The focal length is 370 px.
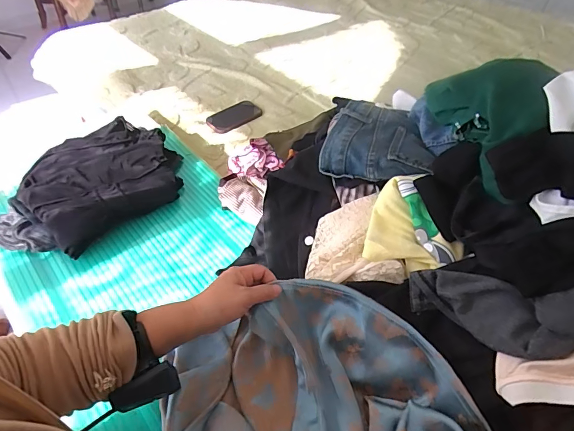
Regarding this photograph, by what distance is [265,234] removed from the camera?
2.104ft

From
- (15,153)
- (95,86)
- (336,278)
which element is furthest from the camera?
(15,153)

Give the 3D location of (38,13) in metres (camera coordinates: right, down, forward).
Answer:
(-1.189, -0.965, 1.695)

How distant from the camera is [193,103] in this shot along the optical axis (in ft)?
3.309

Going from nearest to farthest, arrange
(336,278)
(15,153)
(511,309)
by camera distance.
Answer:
(511,309) < (336,278) < (15,153)

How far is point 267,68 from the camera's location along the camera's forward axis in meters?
1.160

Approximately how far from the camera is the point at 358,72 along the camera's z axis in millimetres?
1182

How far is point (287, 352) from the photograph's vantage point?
0.492 meters

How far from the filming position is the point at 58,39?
42.02 inches

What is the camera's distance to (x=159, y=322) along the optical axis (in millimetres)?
425

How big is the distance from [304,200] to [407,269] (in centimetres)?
21.5

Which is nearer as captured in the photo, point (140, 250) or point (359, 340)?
point (359, 340)

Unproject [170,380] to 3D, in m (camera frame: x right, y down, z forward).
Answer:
(-0.131, 0.185, 0.414)

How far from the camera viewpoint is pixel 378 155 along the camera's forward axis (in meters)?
0.581

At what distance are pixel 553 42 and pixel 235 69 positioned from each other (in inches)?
47.50

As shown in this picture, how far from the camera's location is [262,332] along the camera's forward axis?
1.583 feet

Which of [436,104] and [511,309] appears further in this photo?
[436,104]

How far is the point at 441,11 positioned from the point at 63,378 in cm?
174.1

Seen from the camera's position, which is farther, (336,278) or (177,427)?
(336,278)

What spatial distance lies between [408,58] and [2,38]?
5.738ft

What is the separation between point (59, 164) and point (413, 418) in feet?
2.183

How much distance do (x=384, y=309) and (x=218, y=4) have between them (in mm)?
1398

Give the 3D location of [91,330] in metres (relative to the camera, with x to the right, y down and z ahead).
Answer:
(-0.212, 0.124, 0.393)
